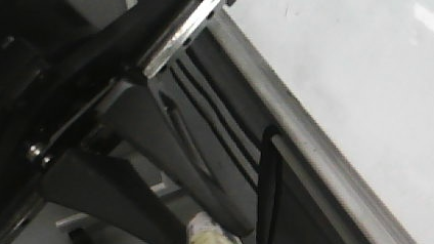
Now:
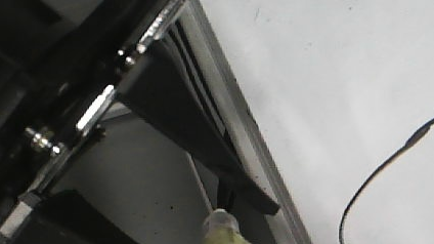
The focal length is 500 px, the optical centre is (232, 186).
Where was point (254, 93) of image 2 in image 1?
[292, 76]
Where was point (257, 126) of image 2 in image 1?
[299, 102]
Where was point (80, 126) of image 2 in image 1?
moved
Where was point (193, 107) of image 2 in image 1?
moved
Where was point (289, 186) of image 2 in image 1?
[336, 142]
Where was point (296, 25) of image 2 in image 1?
[323, 9]
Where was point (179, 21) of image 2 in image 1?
[217, 38]
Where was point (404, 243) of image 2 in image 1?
out of view
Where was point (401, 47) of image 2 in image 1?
out of view
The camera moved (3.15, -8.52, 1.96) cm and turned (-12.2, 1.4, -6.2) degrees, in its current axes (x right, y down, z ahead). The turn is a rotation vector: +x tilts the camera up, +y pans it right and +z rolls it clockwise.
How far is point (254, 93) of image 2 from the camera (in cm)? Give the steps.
In image 1: (292, 76)
Lens distortion: small
Corrected for the turn = (292, 76) rotated by (12.2, -1.4, 6.2) degrees = (302, -35)
Disparity in y = -35 - 93 = -128 px
Pixels from centre = -35 - 186 = -221 px
Depth = (focal length · move down - pixels from centre · move ahead) / disparity = (500 · (-8.52) - (-221) · 1.96) / (-128) = (-4260 - (-433.16)) / (-128) = -3826.84 / (-128) = 29.9 cm
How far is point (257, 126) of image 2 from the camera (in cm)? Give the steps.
In image 1: (299, 102)
Lens distortion: small
Corrected for the turn = (299, 102) rotated by (12.2, -1.4, 6.2) degrees = (305, -5)
Disparity in y = -5 - 126 = -131 px
Pixels from centre = -5 - 186 = -191 px
Depth = (focal length · move down - pixels from centre · move ahead) / disparity = (500 · (-8.52) - (-191) · 1.96) / (-131) = (-4260 - (-374.36)) / (-131) = -3885.64 / (-131) = 29.7 cm
